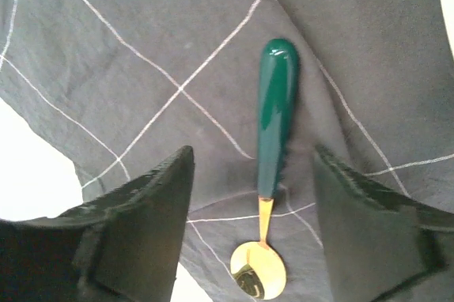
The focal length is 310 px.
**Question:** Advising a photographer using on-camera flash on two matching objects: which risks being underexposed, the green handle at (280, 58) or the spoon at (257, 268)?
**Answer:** the spoon

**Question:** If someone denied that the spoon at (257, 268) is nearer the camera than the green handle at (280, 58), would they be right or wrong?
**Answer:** right

